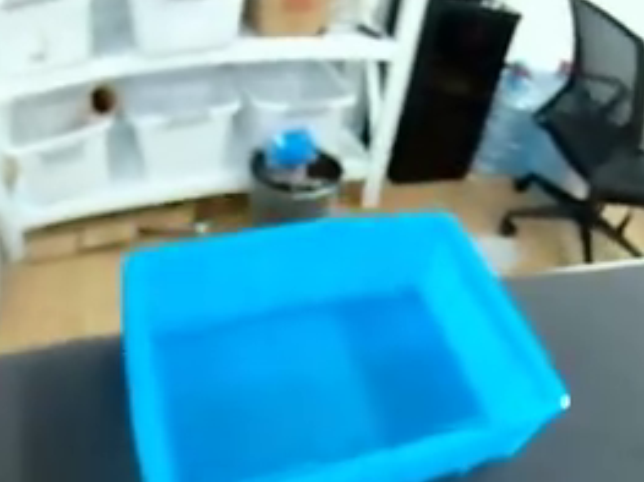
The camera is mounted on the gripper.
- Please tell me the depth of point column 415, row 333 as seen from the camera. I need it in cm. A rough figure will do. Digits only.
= 37
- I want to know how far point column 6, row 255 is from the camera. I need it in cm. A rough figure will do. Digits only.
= 138
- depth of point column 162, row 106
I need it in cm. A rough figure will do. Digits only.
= 133
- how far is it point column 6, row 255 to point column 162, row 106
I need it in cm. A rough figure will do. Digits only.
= 66
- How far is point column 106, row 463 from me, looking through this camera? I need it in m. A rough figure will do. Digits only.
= 0.27
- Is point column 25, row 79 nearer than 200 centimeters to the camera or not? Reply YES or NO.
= YES
